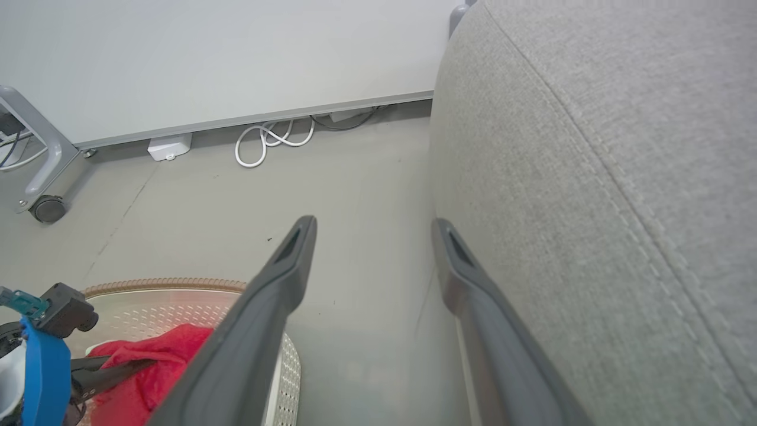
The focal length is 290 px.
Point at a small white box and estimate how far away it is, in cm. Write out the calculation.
Position in the image: (170, 147)
Opposite edges: (148, 151), (190, 144)
Size in the image = √((190 − 148)² + (151 − 144)²) = 43 px
Physical size ≈ 9.9 cm
Distance from the camera = focal length × physical size ÷ size in the image = 290 × 9.9 ÷ 43 = 66.8 cm
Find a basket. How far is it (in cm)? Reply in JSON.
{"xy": [165, 283], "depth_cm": 30.5}
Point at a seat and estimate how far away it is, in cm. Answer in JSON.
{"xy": [591, 148], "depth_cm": 12.3}
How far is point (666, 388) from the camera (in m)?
0.078
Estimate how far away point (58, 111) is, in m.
0.600
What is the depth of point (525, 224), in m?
0.142
